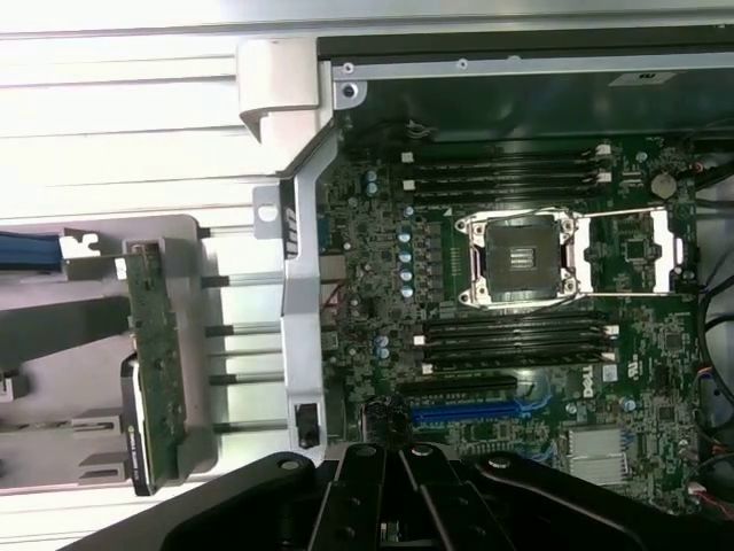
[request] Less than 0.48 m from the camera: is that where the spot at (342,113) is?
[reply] yep
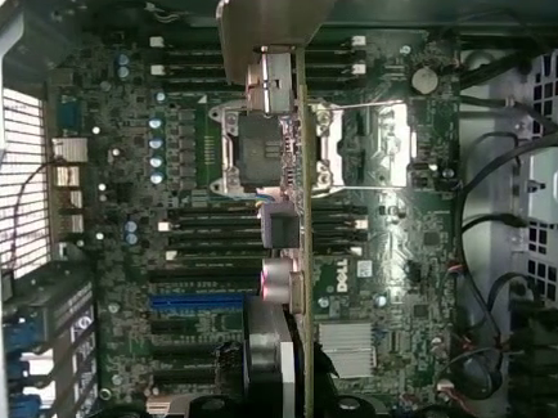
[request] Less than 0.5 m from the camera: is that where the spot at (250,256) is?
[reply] yep
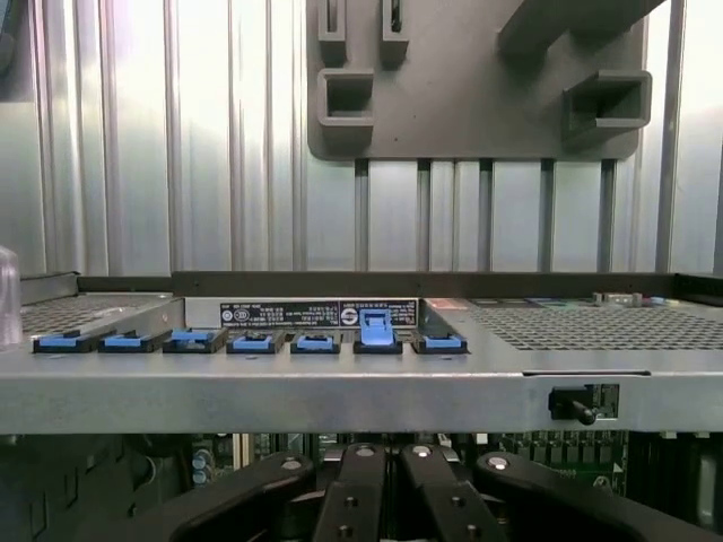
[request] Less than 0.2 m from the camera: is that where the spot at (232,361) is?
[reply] yep
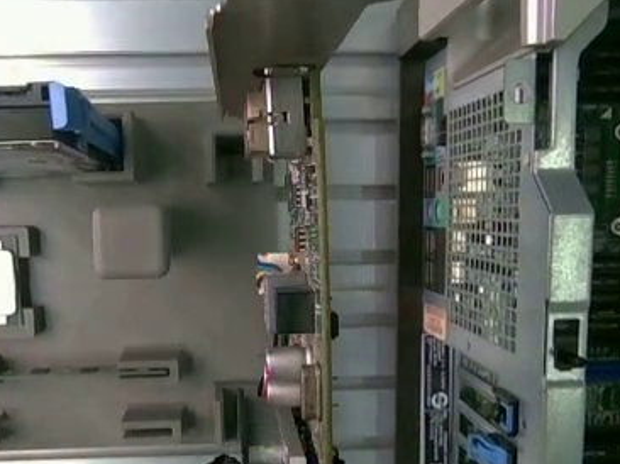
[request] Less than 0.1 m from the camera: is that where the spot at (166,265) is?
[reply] nope
